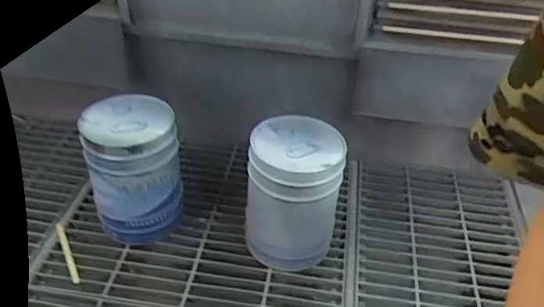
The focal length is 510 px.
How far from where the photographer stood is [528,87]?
272 mm

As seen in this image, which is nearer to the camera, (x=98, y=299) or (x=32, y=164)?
(x=98, y=299)

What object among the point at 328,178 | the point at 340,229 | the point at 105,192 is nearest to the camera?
the point at 328,178

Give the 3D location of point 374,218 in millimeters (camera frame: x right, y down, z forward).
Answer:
(342, 217, 1711)

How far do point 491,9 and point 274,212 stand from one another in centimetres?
89.3

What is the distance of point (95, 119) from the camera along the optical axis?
1464mm

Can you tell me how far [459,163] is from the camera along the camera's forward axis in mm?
1864

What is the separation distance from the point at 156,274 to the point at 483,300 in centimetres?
93.7

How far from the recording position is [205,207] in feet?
5.711

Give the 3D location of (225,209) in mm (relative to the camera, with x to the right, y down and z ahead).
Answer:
(-156, 188, 1729)

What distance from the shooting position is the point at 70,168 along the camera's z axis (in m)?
1.816

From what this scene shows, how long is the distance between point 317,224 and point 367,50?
0.560 meters

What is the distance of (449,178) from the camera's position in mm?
1863

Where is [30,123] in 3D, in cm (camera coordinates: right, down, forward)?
(-93.8, -11.7, 200.3)

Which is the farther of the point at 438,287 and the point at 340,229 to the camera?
the point at 340,229

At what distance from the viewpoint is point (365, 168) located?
1.829 m

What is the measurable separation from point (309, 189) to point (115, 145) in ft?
1.770

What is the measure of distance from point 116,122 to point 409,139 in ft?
3.280

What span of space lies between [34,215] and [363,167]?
1106 millimetres

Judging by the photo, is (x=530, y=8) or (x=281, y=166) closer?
(x=281, y=166)

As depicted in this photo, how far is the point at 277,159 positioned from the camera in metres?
1.363

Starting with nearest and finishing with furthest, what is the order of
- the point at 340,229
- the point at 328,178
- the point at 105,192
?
the point at 328,178
the point at 105,192
the point at 340,229

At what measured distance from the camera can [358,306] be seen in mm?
1442
